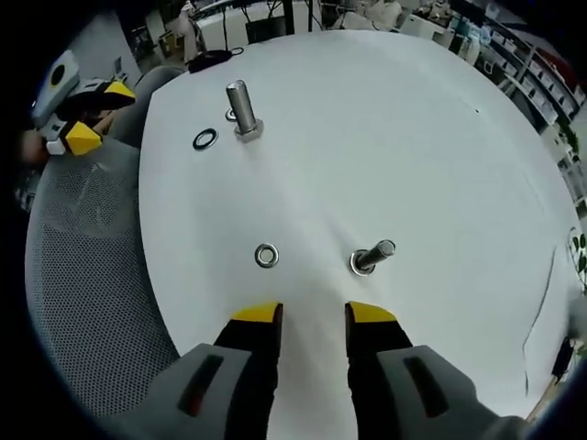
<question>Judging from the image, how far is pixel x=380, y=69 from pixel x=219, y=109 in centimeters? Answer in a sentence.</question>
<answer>Pixel x=380, y=69 and pixel x=219, y=109 are 29.2 cm apart.</answer>
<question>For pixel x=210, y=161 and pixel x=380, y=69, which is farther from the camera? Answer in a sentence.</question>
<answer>From the camera's viewpoint, the farther of pixel x=210, y=161 and pixel x=380, y=69 is pixel x=380, y=69.</answer>
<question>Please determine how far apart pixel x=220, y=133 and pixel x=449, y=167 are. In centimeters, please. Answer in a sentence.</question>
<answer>The 3D distance between pixel x=220, y=133 and pixel x=449, y=167 comes to 27.8 cm.</answer>
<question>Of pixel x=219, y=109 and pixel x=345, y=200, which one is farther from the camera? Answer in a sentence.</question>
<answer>Of pixel x=345, y=200 and pixel x=219, y=109, the one with the larger depth is pixel x=219, y=109.</answer>
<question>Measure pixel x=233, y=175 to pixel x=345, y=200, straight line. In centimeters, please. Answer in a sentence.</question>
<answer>The distance of pixel x=233, y=175 from pixel x=345, y=200 is about 10.9 cm.</answer>
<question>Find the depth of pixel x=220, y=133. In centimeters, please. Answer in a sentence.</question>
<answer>Seen from the camera, pixel x=220, y=133 lies at a depth of 20.3 cm.</answer>
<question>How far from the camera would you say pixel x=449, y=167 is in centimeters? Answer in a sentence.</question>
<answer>From where the picture was taken, pixel x=449, y=167 is about 17.7 cm away.</answer>
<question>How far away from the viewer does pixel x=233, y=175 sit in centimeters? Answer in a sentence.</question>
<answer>Measured from the camera, pixel x=233, y=175 is 17.8 cm away.</answer>
